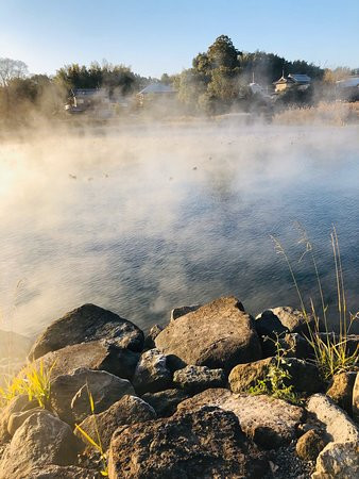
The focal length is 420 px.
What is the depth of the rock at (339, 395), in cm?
302.4
